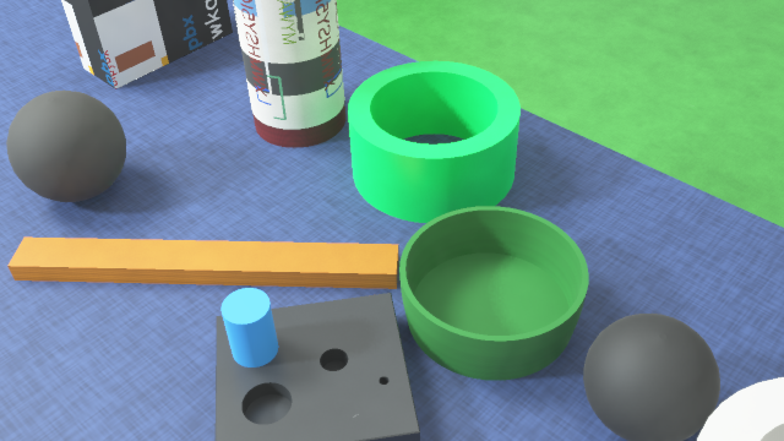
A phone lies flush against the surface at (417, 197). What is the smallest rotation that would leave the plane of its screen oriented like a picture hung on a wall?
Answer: 0°
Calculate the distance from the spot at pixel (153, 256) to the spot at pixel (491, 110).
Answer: 217 millimeters
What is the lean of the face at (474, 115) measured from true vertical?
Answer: 0°
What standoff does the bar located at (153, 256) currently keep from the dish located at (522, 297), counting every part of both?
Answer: 7 millimeters
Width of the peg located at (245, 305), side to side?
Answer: 22 millimeters
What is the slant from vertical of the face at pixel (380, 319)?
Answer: 90°
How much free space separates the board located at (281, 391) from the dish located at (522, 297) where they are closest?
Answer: 5 millimeters
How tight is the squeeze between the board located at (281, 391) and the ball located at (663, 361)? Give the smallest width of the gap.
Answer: 74 millimeters
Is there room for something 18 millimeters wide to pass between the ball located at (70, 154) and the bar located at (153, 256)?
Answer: yes
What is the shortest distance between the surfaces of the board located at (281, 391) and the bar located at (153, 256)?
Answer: 20 millimeters
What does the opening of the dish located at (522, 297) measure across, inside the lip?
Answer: 86 millimeters
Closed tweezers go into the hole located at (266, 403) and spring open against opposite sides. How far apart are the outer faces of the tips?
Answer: 22 millimeters
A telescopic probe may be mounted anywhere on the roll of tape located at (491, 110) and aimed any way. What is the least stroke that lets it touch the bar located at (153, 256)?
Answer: 32 millimeters
